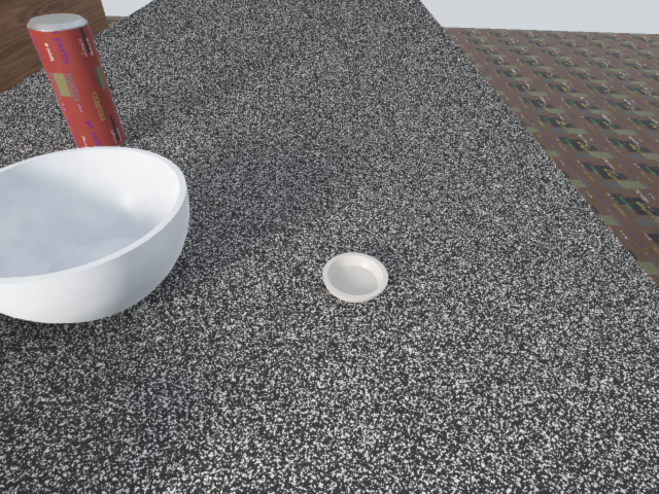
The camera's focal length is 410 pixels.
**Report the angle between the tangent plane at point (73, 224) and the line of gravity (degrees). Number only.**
36

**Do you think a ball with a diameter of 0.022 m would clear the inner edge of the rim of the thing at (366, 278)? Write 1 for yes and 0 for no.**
1

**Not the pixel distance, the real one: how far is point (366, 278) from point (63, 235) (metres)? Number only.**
0.251

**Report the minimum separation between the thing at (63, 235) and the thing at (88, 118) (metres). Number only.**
0.138

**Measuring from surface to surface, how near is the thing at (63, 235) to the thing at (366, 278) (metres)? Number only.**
0.105

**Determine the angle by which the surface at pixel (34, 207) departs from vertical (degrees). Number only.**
21

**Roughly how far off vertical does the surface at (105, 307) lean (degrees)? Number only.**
27

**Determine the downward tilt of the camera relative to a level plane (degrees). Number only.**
41

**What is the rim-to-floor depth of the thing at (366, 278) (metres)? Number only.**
0.008

